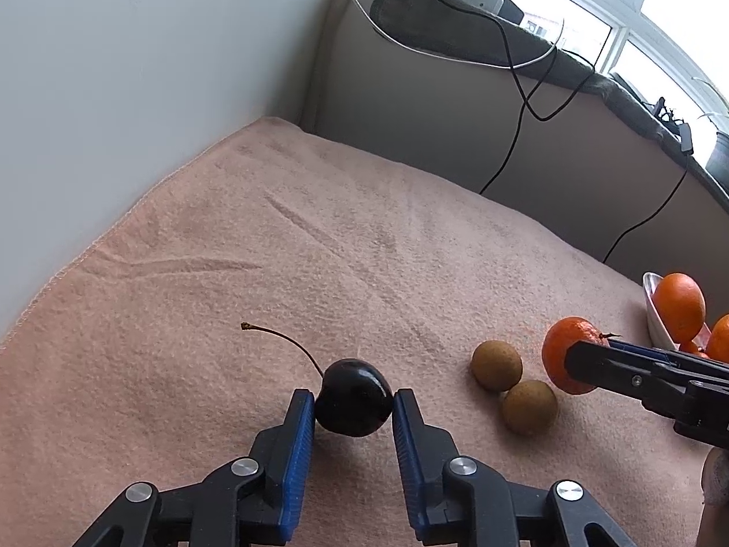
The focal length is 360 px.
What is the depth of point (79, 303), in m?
0.126
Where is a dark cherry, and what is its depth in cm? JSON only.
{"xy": [355, 397], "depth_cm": 11.5}
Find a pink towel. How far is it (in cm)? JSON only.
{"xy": [128, 374], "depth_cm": 11.7}
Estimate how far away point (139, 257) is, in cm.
15.6
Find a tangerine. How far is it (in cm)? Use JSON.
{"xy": [570, 329], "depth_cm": 15.3}
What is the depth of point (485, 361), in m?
0.165
